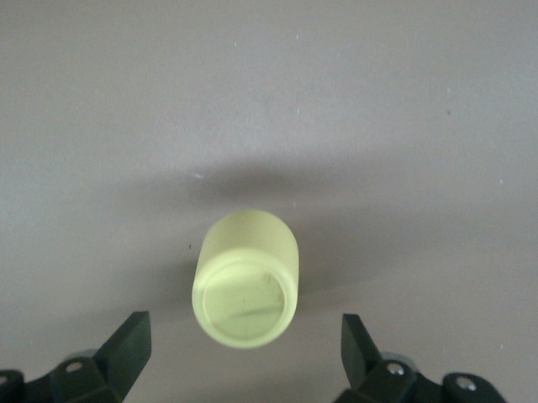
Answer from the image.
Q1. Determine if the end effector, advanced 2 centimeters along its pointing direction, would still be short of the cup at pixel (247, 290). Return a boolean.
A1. false

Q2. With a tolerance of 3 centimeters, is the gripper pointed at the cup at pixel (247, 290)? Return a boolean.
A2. true

